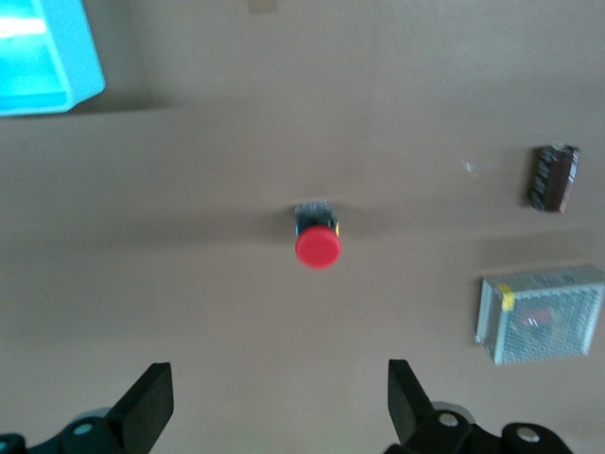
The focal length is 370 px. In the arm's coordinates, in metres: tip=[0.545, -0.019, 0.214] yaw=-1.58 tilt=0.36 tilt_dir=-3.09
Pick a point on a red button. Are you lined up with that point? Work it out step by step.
Red button: at (318, 243)
Spot straight below the gripper: (288, 195)
Error right in the picture ≈ 0.025 m
Error up in the picture ≈ -0.017 m
Picture right, in the arm's axes = (cos(yaw), sin(yaw)) = (cos(-1.58), sin(-1.58)) = (-0.009, -1.000)
Picture up, in the arm's axes = (-sin(yaw), cos(yaw)) = (1.000, -0.009)
Move = error right · picture right + error up · picture up = 0.025 · (-0.009, -1.000) + (-0.017) · (1.000, -0.009) = (-0.017, -0.025) m
Target = tip + move = (0.545, -0.019) + (-0.017, -0.025) = (0.528, -0.044) m
Length of the move = √((-0.017)² + (-0.025)²) = 0.030 m
Lined up (within 0.02 m)? 0.030 ≥ 0.02, so no
